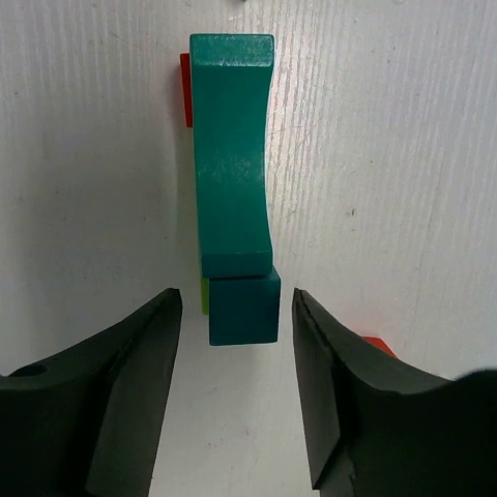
Query: Closer to the jaws, the curved teal block at (232, 155) or is it the small teal cube at (244, 305)?
Options: the small teal cube | the curved teal block
Result: the small teal cube
